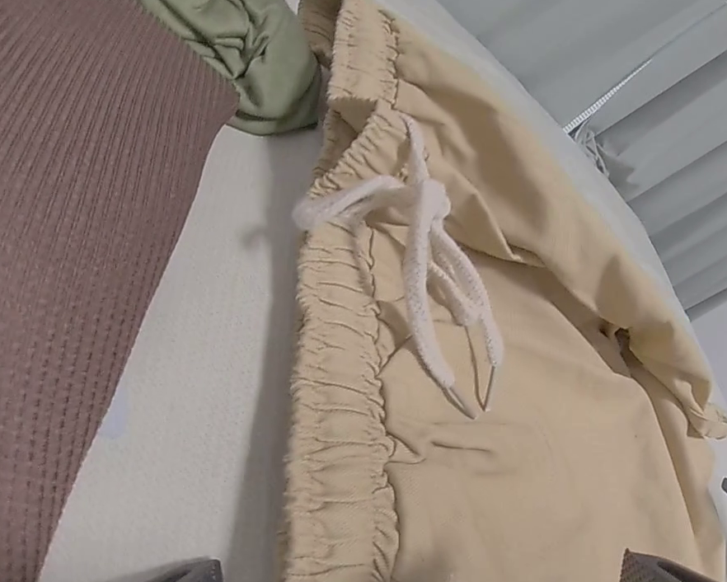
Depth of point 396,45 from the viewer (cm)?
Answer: 18.7
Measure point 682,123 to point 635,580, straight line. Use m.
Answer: 1.551
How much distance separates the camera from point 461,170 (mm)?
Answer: 183
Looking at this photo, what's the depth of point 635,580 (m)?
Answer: 0.072
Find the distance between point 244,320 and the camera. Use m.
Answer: 0.125
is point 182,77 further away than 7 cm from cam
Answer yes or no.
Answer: yes
